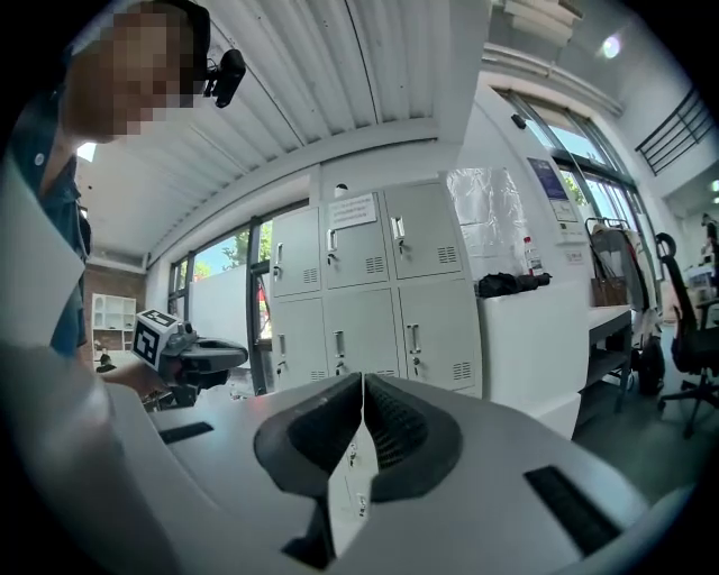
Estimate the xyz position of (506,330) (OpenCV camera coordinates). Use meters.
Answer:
(0.534, 0.161, 0.508)

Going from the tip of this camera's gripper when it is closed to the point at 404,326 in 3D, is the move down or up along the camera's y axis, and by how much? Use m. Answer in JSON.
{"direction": "down", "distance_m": 0.098}

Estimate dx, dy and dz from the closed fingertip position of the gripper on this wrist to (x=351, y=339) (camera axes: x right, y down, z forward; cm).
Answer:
(-3.8, 16.2, 56.8)

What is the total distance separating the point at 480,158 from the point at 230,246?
310.9 cm

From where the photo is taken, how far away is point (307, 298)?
0.747m

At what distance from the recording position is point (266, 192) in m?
1.543

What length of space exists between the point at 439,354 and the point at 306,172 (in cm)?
185.8

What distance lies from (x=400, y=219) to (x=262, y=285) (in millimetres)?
1719

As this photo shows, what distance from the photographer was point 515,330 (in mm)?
493

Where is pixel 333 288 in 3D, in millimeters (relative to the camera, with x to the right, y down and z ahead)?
(-125, 3, 725)

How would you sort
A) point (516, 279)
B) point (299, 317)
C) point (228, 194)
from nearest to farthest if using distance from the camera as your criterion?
point (516, 279), point (299, 317), point (228, 194)

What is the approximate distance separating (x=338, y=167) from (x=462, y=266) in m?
1.457

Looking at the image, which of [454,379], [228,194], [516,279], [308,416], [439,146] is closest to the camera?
[308,416]

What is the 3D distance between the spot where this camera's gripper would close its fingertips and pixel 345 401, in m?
0.024

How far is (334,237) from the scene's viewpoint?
2.490 ft

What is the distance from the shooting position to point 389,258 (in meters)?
0.689

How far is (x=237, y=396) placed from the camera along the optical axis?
1573 millimetres

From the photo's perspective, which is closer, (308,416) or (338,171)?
(308,416)

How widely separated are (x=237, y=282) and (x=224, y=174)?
1335 mm

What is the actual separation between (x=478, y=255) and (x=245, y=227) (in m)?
2.538

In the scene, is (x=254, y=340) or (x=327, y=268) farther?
(x=254, y=340)

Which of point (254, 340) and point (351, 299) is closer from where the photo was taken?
point (351, 299)

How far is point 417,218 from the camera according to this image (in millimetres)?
686

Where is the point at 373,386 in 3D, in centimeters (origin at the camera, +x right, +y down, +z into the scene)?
(0.7, 6.1, 9.5)

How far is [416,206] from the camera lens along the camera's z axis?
2.278 feet

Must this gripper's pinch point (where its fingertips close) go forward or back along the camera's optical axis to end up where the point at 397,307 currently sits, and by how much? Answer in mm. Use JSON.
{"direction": "forward", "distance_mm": 547}

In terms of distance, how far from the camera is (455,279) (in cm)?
62.0
